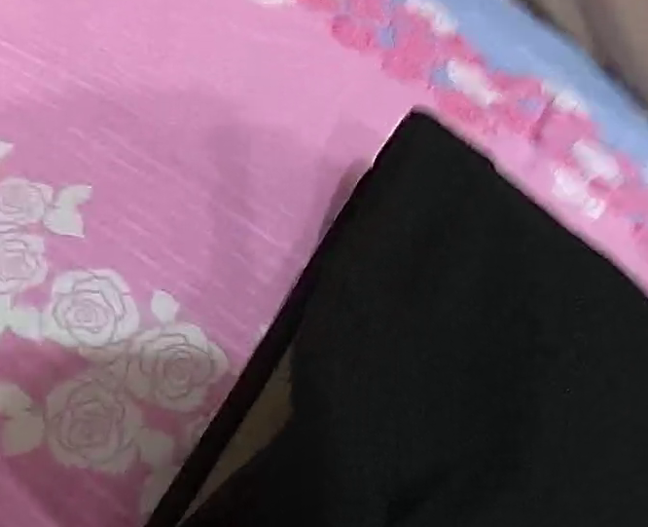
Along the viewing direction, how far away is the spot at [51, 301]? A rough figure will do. approximately 0.14 m
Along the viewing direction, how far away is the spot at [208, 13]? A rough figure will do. approximately 0.26 m
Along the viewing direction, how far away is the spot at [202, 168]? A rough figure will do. approximately 0.19 m
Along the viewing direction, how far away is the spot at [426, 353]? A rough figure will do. approximately 0.15 m
